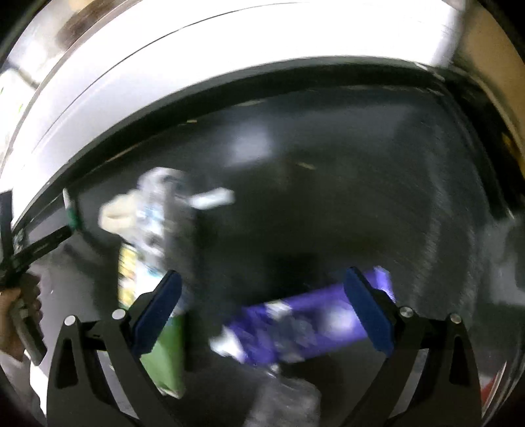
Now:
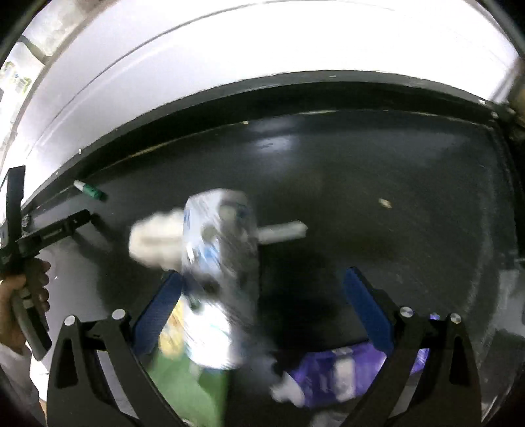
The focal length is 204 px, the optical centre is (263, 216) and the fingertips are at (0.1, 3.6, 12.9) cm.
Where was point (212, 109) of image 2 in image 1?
[169, 111]
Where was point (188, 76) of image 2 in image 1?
[150, 87]
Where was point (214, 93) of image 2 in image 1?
[171, 97]
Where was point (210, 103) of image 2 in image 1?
[168, 106]
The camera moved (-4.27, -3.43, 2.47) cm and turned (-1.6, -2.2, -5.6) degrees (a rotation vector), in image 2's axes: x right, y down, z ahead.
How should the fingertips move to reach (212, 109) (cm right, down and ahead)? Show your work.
Same point in image 1: (169, 111)
Lens distortion: too large to triangulate
Depth ≈ 19.3 cm
Right of the camera ≈ -5.5 cm
Down from the camera ≈ -11.5 cm
Offset = (right, down, depth) - fingertips = (-5.5, -11.5, 19.3) - (0.1, 3.6, 12.9) = (-5.6, -15.1, 6.4) cm
Between the fingers? no
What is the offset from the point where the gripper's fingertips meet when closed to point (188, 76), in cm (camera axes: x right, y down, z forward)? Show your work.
Same point in image 1: (150, 87)
Lens distortion: too large to triangulate
Depth ≈ 16.7 cm
Right of the camera ≈ -8.0 cm
Down from the camera ≈ -14.9 cm
Offset = (right, down, depth) - fingertips = (-8.0, -14.9, 16.7) - (0.1, 3.6, 12.9) = (-8.1, -18.5, 3.8) cm
Between the fingers? no
